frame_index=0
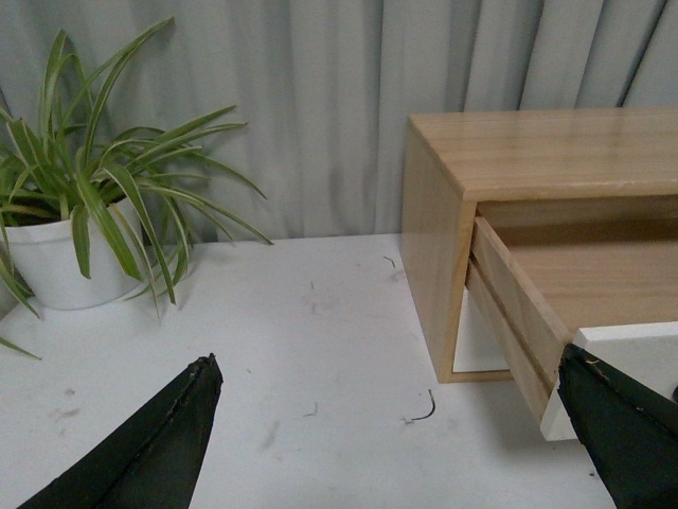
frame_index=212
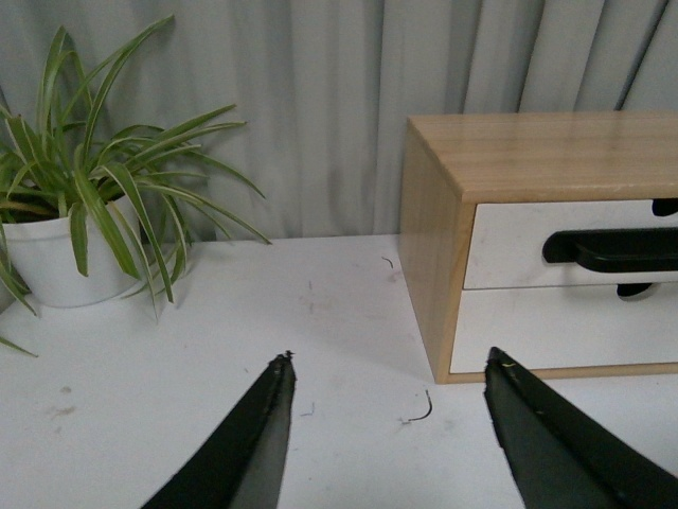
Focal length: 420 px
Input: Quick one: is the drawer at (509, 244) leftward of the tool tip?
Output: no
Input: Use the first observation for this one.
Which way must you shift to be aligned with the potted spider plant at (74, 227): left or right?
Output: left
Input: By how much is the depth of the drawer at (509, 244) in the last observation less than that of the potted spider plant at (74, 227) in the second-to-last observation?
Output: 0.072 m
